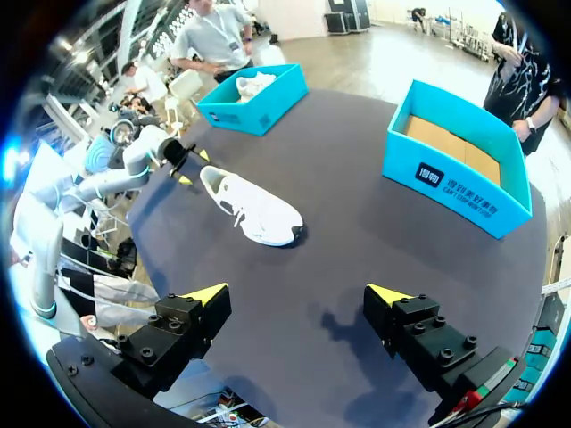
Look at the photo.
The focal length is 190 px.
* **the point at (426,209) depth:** 351 millimeters
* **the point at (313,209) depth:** 428 millimeters
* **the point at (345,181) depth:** 435 millimeters
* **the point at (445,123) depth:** 385 millimeters
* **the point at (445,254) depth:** 301 millimeters
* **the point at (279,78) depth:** 502 millimeters
